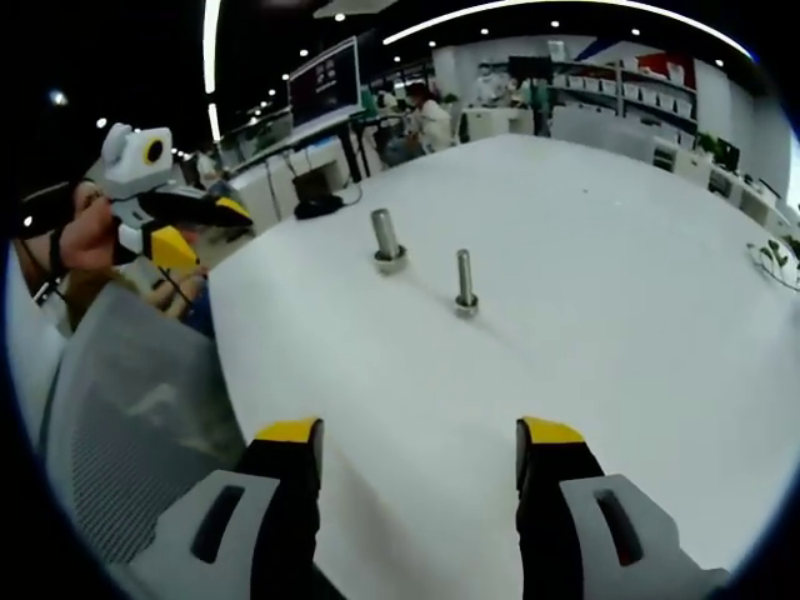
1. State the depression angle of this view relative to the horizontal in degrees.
40
